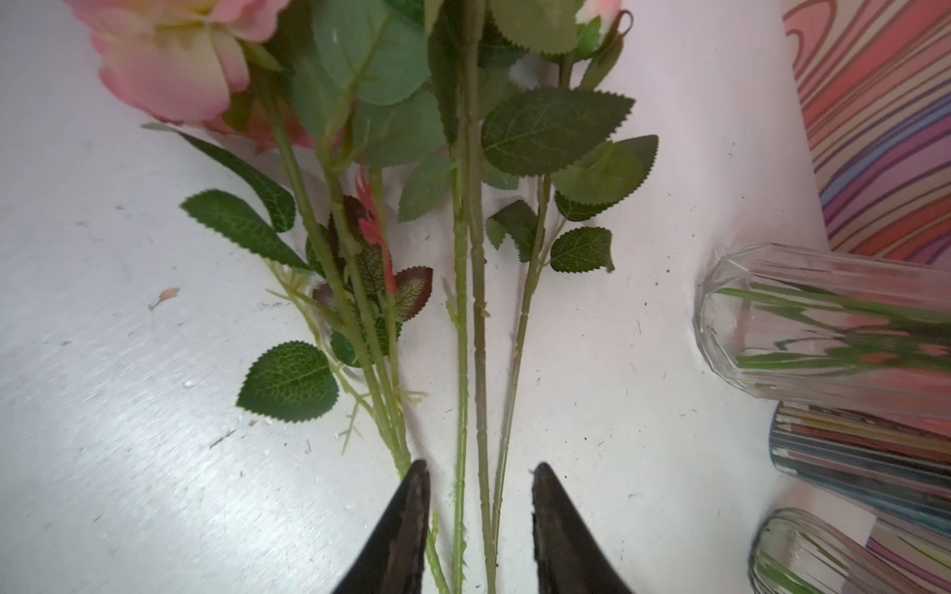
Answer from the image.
<question>Would you need to slide right to line up with the vase at (x=827, y=328)?
[a] Yes [b] No</question>
<answer>a</answer>
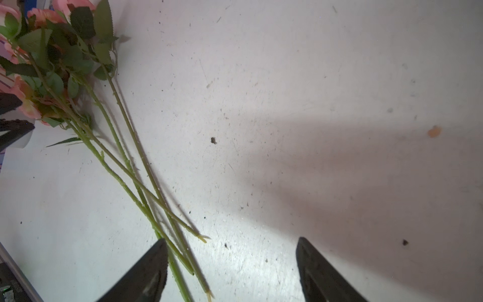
<question>Would you need to slide right to line up with the thorny green stem at (x=185, y=248)?
[a] Yes [b] No</question>
<answer>b</answer>
